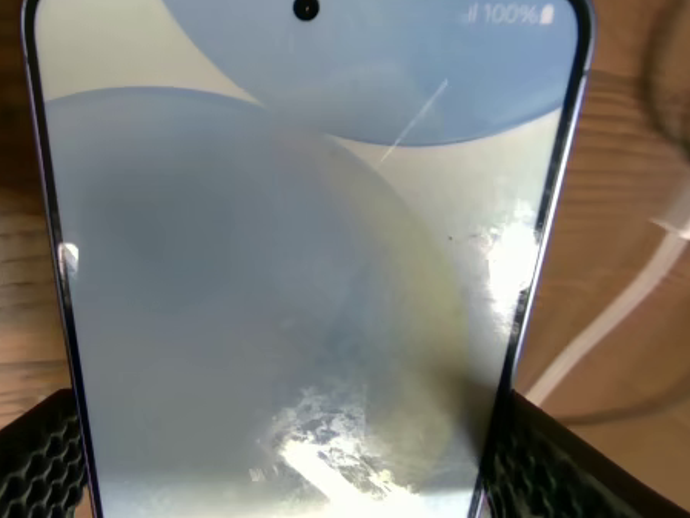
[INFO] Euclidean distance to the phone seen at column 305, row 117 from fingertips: 2.2 in
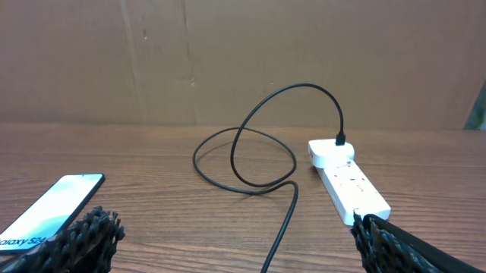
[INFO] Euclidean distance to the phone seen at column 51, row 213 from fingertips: 14.9 in
